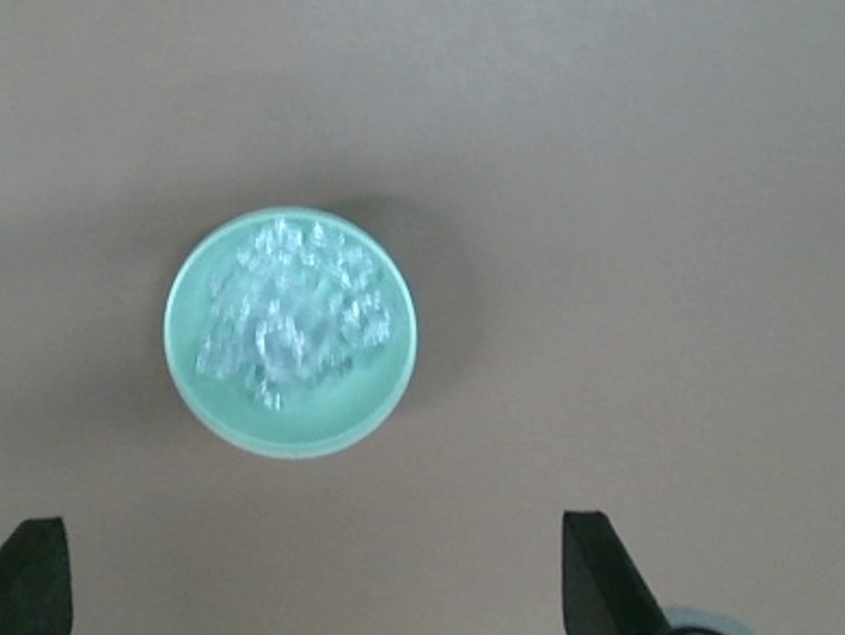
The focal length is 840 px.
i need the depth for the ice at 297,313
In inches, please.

approx. 18.6 in

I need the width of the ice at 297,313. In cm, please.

approx. 10.8 cm

